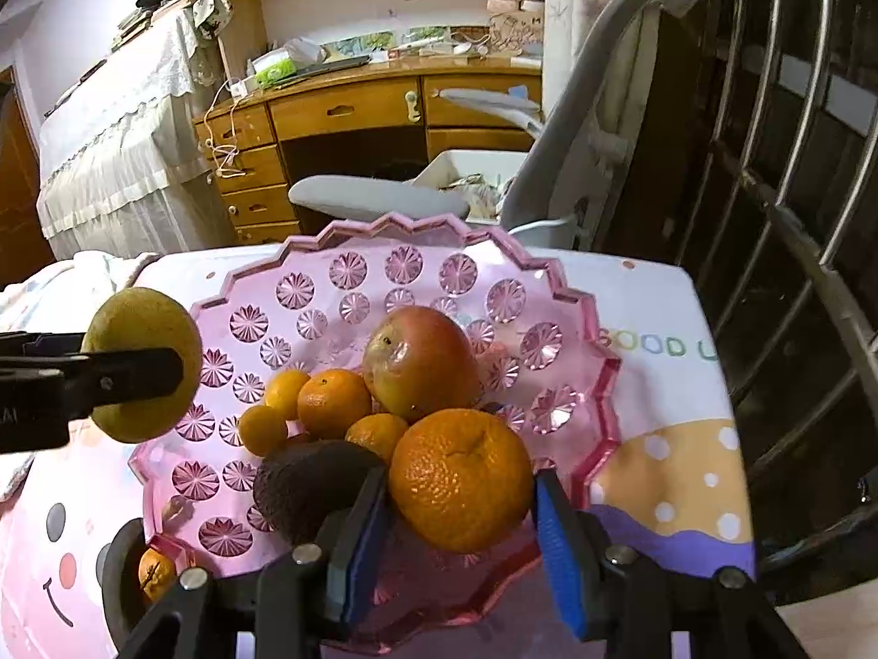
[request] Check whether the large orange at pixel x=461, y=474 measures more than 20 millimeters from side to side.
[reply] yes
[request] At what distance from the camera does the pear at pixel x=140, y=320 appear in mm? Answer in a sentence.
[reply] The camera is 115 millimeters from the pear at pixel x=140, y=320.
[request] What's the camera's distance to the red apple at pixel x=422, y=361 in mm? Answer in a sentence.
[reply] It's 201 millimeters away.
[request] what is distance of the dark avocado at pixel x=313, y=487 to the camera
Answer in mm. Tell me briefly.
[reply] Estimated at 147 millimeters.
